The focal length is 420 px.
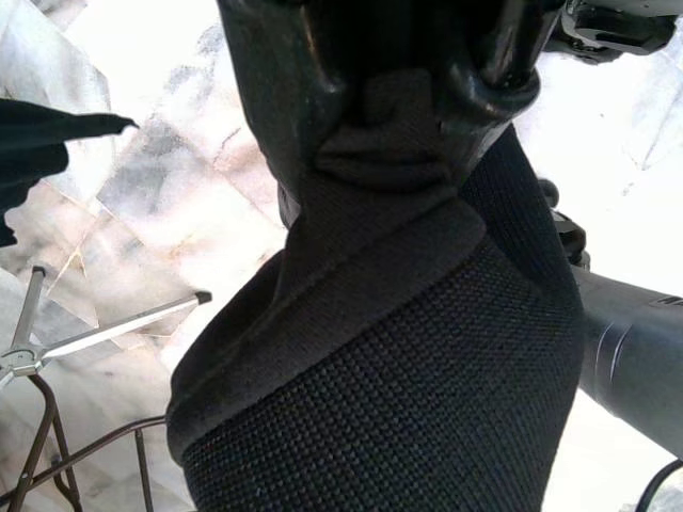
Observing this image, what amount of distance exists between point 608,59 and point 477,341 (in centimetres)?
72.6

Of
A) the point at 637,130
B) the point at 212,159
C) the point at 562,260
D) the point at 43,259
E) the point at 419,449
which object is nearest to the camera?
the point at 419,449

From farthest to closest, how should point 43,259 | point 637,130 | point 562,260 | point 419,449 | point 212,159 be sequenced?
point 43,259
point 212,159
point 637,130
point 562,260
point 419,449

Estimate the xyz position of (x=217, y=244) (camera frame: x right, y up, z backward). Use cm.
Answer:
(-26.6, 3.9, -91.2)

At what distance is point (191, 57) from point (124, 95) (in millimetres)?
163

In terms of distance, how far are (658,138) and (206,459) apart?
86.1 cm

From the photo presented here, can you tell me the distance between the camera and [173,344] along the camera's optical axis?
1033 millimetres

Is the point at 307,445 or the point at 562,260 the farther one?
the point at 562,260

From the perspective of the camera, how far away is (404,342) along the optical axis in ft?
0.203

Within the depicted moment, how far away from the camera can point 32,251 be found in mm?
989

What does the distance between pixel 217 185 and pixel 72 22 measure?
1.284 feet

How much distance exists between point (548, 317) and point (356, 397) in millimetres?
36

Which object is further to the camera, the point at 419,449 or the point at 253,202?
the point at 253,202

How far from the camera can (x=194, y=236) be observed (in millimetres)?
912

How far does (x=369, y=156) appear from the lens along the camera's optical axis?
0.198 ft

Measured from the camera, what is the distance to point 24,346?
0.779m

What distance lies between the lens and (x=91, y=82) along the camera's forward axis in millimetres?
825

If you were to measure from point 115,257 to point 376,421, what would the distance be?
1039 mm

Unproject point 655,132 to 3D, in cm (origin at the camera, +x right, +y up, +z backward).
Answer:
(51.3, 21.3, -69.4)

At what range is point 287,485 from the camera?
6.2 centimetres

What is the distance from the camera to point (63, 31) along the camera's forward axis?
0.802m

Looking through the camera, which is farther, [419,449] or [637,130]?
[637,130]

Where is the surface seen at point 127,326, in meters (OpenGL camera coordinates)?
(-0.431, -0.129, -0.855)
